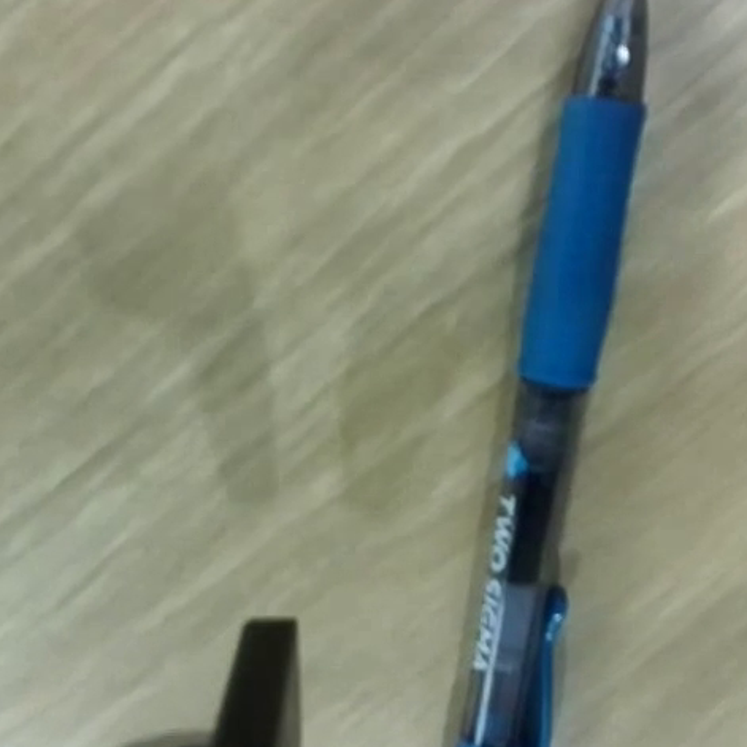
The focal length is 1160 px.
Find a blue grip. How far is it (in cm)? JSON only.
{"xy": [574, 275], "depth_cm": 14.9}
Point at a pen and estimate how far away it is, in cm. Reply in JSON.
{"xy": [511, 666], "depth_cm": 17.1}
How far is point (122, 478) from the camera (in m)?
0.171
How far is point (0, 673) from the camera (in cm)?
18.2
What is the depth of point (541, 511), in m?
0.162
